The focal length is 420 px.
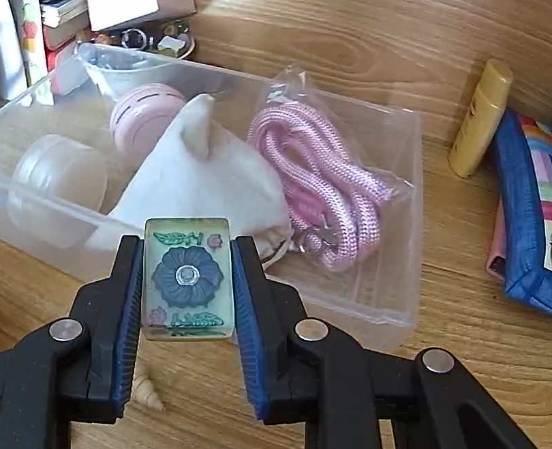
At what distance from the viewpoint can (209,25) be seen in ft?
1.204

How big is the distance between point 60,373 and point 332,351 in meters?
0.050

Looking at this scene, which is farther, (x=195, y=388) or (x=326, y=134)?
(x=326, y=134)

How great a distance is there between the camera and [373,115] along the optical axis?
0.274 meters

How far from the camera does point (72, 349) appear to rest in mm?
69

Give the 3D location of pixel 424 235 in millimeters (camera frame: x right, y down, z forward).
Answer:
(113, 11, 307)

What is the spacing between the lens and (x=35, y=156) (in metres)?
0.206

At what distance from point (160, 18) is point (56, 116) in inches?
5.08

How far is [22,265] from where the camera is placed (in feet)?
0.759

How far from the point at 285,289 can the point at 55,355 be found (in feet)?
0.173

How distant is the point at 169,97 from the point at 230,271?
0.618 ft

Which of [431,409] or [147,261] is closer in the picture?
[431,409]

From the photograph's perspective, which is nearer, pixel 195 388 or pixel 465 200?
pixel 195 388

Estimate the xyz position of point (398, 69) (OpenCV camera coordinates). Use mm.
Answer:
(116, -133, 354)

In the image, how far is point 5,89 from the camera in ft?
1.093

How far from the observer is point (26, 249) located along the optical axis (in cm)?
23.3

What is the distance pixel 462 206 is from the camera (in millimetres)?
333

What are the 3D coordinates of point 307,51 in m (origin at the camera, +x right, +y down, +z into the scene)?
(0.033, -0.155, 0.363)

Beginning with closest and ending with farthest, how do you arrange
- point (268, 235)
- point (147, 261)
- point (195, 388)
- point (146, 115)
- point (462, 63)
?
point (147, 261)
point (195, 388)
point (268, 235)
point (146, 115)
point (462, 63)

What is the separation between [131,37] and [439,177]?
29.7cm

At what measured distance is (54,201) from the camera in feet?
0.586

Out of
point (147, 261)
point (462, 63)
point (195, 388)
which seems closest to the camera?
point (147, 261)

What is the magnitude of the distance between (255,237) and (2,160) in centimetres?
16.5
